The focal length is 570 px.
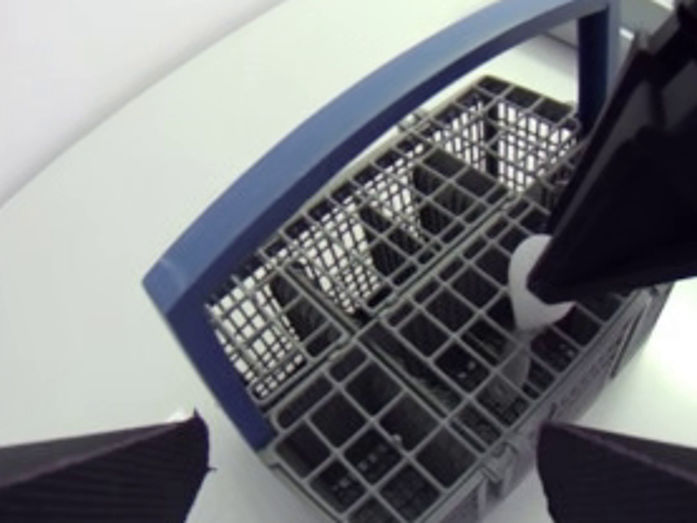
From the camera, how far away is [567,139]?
10.30 inches

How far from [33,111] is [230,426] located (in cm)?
42.8

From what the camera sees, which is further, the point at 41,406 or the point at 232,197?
the point at 41,406

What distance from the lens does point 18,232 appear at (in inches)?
20.14

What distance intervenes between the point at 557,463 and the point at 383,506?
0.347 feet

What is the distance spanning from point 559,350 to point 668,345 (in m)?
0.156

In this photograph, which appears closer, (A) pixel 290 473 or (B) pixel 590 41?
(A) pixel 290 473

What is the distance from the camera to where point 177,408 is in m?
0.357

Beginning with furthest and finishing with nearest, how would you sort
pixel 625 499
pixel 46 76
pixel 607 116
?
pixel 46 76
pixel 607 116
pixel 625 499

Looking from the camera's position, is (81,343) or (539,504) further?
(81,343)

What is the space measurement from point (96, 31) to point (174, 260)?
0.524 m

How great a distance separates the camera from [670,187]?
11.4 cm

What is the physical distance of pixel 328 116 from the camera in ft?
0.503

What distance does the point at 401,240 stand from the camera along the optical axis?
253 mm

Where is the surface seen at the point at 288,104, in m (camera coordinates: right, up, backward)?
(-0.058, 0.149, -0.524)

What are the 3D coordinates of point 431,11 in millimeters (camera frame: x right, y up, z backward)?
(88, 276, -581)

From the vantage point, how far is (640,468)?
6.3 centimetres

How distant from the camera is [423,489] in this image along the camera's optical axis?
0.185m

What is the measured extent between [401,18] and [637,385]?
1.494 feet

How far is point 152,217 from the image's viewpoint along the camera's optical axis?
473 mm

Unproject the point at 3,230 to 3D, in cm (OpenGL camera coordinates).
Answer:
(-36.2, 3.6, -52.0)

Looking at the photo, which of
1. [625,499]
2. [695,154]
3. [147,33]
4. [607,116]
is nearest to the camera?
[625,499]

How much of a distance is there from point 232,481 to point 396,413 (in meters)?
0.165
